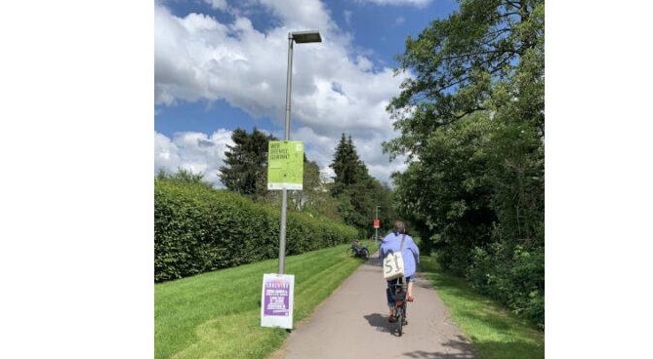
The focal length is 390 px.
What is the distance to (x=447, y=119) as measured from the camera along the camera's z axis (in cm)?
1437

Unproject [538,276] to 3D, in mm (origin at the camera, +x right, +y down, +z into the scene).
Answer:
(4012, 1840, 7223)

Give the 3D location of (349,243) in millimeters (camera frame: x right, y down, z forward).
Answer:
(2809, 7655, 46991)

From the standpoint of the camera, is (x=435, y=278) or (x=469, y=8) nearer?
(x=469, y=8)

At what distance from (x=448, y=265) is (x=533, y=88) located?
34.6ft

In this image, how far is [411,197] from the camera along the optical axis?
18.0 m

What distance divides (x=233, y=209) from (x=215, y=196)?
130 centimetres

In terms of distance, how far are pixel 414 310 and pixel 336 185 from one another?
219ft

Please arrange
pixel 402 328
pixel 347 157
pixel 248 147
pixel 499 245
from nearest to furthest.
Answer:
pixel 402 328 < pixel 499 245 < pixel 248 147 < pixel 347 157

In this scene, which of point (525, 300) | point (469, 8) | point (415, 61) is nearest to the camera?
point (525, 300)

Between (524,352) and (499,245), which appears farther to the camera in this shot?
(499,245)

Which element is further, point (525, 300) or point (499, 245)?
point (499, 245)

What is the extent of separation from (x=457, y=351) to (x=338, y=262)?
13897 millimetres

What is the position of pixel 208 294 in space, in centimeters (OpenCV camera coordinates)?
(-260, 253, 881)

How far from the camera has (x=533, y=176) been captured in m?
8.47

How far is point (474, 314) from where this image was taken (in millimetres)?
7511

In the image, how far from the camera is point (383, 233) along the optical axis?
259 ft

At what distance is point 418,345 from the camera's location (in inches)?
213

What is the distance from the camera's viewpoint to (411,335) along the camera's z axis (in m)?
6.01

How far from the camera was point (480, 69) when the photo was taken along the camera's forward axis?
40.7 feet

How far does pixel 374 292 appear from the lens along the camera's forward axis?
10380mm

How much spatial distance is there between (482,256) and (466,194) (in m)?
3.05

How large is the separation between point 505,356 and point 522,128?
16.5 ft
